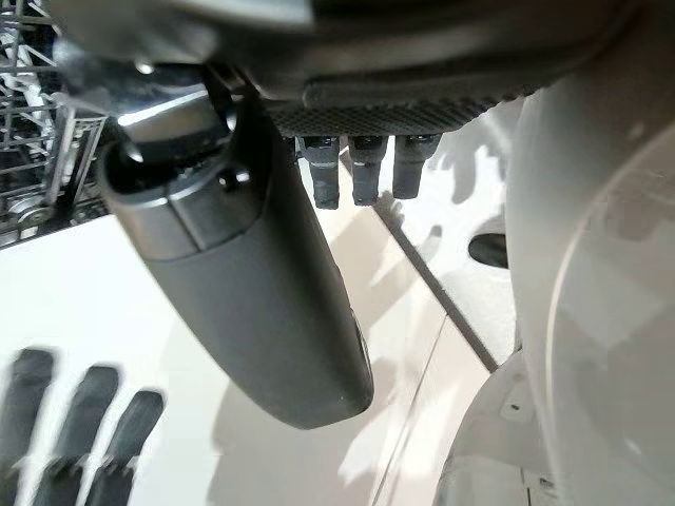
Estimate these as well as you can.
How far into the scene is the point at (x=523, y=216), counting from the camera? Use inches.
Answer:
Roughly 4 in from the viewpoint.
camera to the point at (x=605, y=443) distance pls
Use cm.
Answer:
That's 7 cm.
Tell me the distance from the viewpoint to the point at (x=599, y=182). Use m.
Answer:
That's 0.07 m.
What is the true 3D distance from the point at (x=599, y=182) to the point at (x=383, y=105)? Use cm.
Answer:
Just about 5 cm.
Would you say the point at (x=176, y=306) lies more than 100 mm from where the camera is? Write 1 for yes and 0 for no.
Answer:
0
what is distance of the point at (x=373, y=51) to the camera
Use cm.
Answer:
Approximately 5 cm.
